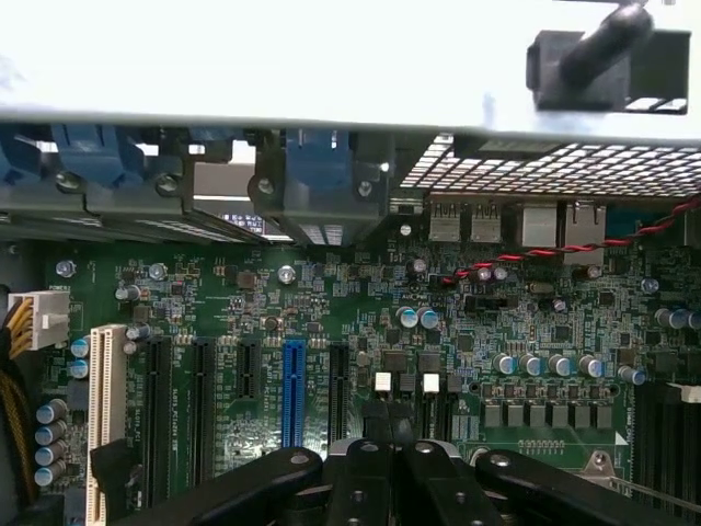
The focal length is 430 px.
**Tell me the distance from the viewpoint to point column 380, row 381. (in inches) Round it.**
approx. 7in

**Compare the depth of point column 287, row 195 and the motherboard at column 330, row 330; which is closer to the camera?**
point column 287, row 195

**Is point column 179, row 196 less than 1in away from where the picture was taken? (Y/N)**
N

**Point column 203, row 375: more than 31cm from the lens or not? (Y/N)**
N

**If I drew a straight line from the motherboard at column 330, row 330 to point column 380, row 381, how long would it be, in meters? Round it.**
approx. 0.03m

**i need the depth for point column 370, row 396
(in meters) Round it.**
approx. 0.20m

